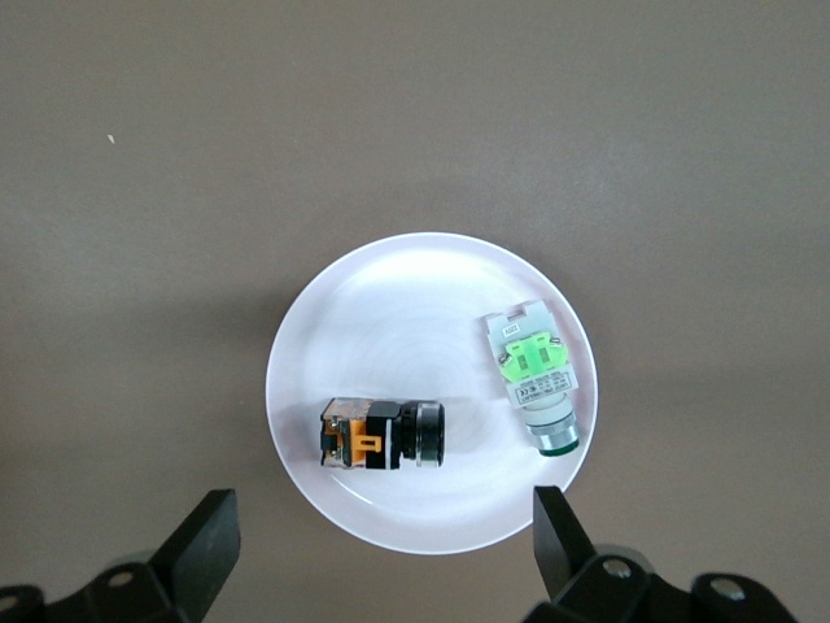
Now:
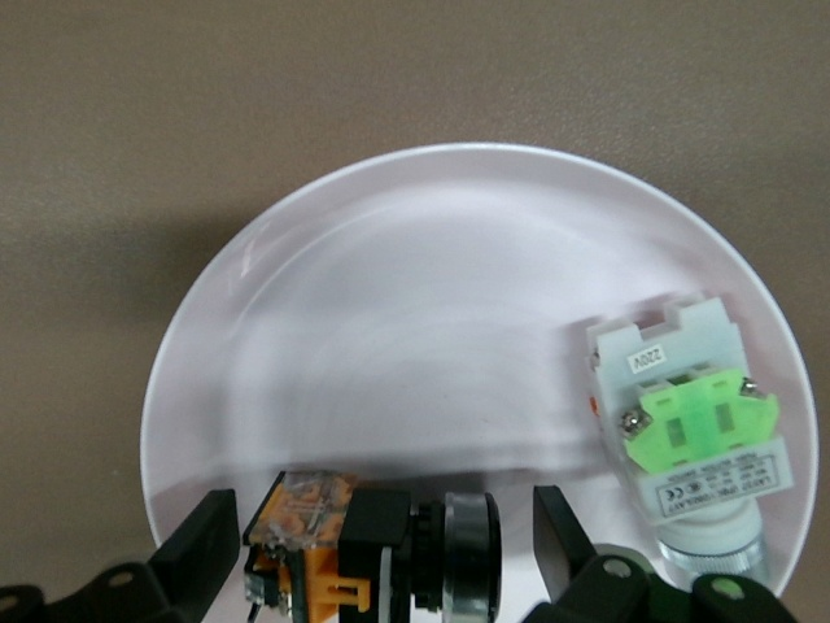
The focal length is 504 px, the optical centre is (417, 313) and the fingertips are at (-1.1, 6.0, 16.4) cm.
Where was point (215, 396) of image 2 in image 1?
[299, 363]
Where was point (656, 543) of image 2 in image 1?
[526, 428]
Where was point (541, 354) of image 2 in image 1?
[467, 333]
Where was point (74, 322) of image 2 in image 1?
[219, 340]
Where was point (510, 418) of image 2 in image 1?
[452, 368]
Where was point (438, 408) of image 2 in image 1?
[415, 363]
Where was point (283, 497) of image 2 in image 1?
[336, 405]
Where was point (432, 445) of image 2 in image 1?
[412, 384]
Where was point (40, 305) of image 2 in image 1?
[202, 335]
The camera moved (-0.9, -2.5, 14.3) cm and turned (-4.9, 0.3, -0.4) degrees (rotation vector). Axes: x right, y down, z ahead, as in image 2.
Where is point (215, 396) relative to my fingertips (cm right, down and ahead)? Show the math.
In image 1: (299, 363)
Lens distortion: small
With the camera's turn undone = (299, 363) rotated by (4.9, -0.3, 0.4) degrees = (297, 319)
Disparity in x = 297 - 215 = 82 px
Pixels from centre = 297 - 417 = -120 px
Depth = (focal length * move right - pixels from centre * move ahead) / disparity = (504 * (-0.9) - (-120) * 14.3) / 82 = (-453.6 - (-1716)) / 82 = 1262.4 / 82 = 15.4 cm
Right of the camera = (x - centre x) * depth / focal length = (215 - 417) * 15.4 / 504 = -6.2 cm
Down from the camera = (y - centre y) * depth / focal length = (396 - 313) * 15.4 / 504 = 2.5 cm
Offset = (right, down, depth) - fingertips = (-6.2, 2.5, 15.4) - (-1.1, 6.0, 16.4) = (-5.1, -3.5, -1.0) cm
Between the fingers? no
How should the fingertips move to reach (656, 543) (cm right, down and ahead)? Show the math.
In image 1: (526, 428)
Lens distortion: small
With the camera's turn undone = (526, 428) rotated by (4.9, -0.3, 0.4) degrees = (521, 384)
Disparity in y = 384 - 543 = -159 px
Pixels from centre = 384 - 313 = 71 px
Depth = (focal length * move down - pixels from centre * move ahead) / disparity = (504 * (-2.5) - 71 * 14.3) / (-159) = (-1260 - 1015.3) / (-159) = -2275.3 / (-159) = 14.3 cm
Right of the camera = (x - centre x) * depth / focal length = (656 - 417) * 14.3 / 504 = 6.8 cm
Down from the camera = (y - centre y) * depth / focal length = (543 - 313) * 14.3 / 504 = 6.5 cm
Offset = (right, down, depth) - fingertips = (6.8, 6.5, 14.3) - (-1.1, 6.0, 16.4) = (7.9, 0.5, -2.1) cm
Between the fingers? no
